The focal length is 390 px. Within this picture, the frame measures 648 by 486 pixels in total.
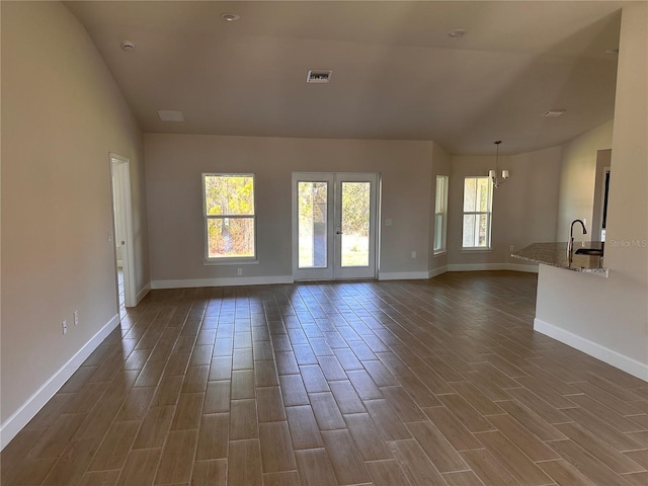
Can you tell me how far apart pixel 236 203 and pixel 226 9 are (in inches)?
134

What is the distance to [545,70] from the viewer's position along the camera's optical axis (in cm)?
463

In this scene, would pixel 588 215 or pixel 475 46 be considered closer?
pixel 475 46

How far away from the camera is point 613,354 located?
338 centimetres

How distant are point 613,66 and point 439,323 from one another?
3635 millimetres

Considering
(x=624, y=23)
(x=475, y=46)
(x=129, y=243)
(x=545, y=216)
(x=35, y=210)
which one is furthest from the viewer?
(x=545, y=216)

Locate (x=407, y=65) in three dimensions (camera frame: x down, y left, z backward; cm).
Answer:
(-201, -94, -444)

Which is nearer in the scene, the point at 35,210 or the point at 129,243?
the point at 35,210

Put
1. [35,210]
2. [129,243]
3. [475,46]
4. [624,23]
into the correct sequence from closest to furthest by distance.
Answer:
1. [35,210]
2. [624,23]
3. [475,46]
4. [129,243]

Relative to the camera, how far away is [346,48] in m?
4.10

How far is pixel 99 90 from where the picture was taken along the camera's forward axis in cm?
410

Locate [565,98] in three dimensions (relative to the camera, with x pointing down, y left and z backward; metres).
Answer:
(-1.99, -3.32, -5.41)

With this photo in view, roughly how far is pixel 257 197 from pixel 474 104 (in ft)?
11.6

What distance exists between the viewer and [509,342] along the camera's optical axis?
13.0ft

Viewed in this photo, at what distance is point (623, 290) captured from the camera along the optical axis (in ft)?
10.8

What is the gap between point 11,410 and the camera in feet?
7.77

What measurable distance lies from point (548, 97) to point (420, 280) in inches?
134

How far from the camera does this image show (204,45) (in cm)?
397

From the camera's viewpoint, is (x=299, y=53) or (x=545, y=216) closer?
(x=299, y=53)

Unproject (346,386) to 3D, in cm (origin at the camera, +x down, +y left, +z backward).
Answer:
(111, -18, -303)

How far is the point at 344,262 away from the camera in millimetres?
7074

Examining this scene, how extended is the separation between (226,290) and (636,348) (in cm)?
509

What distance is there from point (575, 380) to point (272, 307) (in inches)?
135
